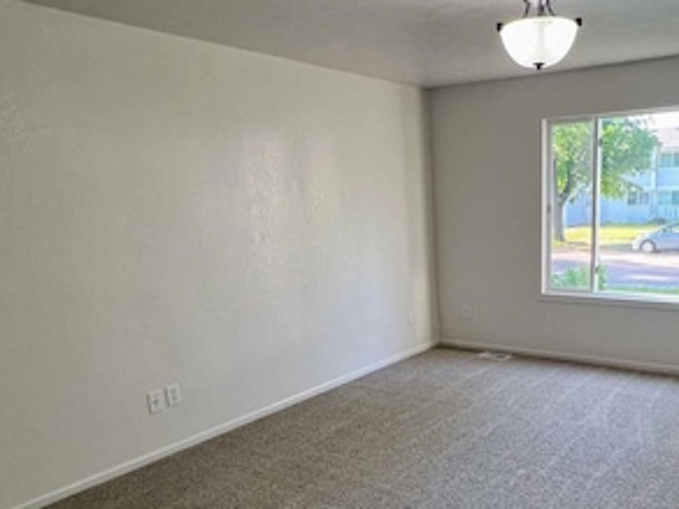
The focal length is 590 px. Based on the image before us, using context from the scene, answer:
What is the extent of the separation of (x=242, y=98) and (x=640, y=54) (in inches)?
108

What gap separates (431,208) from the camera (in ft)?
18.4

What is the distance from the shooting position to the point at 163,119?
3727 millimetres

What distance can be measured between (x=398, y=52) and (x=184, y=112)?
1.41 meters

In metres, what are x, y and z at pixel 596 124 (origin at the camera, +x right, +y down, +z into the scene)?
(2.12, -1.04, 4.61)

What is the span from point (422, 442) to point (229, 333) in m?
1.46

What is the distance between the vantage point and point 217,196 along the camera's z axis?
3969 mm

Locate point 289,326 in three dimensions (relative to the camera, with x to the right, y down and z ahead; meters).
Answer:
(-0.31, 0.56, 4.40)

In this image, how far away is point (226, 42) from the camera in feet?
13.0

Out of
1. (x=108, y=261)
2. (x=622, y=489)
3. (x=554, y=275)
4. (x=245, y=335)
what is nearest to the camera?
(x=622, y=489)

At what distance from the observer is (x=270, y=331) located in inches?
168

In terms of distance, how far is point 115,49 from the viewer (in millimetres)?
3544

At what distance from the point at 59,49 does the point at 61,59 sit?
4 cm

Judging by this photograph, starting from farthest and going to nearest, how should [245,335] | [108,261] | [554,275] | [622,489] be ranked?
[554,275], [245,335], [108,261], [622,489]

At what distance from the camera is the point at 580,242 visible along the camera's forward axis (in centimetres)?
480

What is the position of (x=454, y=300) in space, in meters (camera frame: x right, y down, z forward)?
(1.17, 0.48, 5.62)

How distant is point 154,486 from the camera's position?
324cm

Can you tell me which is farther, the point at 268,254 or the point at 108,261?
the point at 268,254

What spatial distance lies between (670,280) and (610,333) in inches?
25.9

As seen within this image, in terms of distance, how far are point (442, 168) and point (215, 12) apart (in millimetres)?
2686

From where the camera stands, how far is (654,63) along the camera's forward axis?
4160 mm

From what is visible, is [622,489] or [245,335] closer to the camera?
[622,489]
